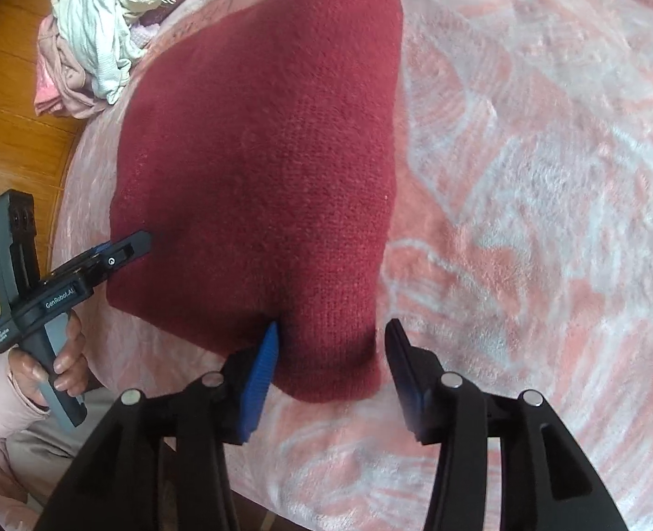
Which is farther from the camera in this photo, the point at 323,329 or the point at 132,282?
the point at 132,282

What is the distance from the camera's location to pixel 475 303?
13.1cm

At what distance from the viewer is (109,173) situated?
354 mm

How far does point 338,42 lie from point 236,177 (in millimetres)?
79

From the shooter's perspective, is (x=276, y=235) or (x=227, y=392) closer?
(x=227, y=392)

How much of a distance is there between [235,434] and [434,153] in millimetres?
160

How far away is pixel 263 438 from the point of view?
18.2cm

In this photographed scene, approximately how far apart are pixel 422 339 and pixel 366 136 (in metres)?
0.105

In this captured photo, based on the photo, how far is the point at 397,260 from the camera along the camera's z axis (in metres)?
0.150

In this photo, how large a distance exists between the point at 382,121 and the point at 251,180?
62mm

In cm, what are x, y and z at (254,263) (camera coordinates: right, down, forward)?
(-3.2, -0.1, 12.4)

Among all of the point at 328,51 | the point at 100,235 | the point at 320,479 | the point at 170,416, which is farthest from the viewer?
the point at 100,235

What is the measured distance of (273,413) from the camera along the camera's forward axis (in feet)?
0.585

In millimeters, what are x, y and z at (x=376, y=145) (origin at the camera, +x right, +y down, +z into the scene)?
(20, -48, 106)

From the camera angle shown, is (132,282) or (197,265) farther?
(132,282)

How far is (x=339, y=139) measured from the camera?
102mm

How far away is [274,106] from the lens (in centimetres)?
10.9

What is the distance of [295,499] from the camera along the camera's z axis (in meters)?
0.167

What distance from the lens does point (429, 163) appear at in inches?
5.72

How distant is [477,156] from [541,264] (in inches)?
2.71

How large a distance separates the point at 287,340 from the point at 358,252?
0.163 ft

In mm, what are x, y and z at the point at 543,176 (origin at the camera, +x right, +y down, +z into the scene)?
(119, -48, 116)

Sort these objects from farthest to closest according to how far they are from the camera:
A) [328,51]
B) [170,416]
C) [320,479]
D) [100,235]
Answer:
[100,235], [320,479], [328,51], [170,416]
